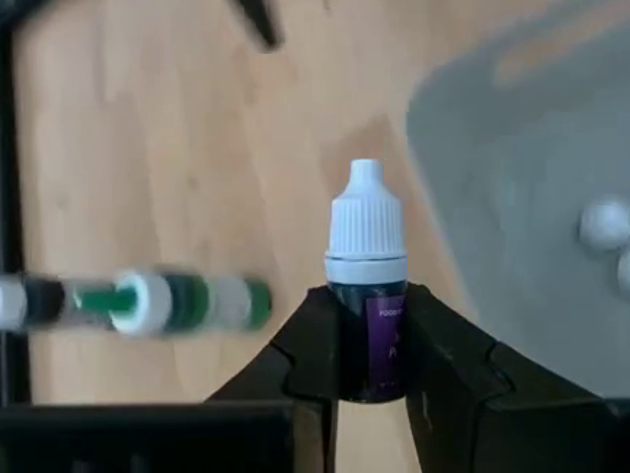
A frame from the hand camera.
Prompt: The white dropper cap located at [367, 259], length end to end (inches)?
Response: 1.1 in.

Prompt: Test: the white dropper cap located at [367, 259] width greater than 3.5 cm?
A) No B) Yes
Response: A) No

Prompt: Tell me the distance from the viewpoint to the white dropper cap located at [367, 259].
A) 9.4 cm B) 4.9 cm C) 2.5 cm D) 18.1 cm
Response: A) 9.4 cm

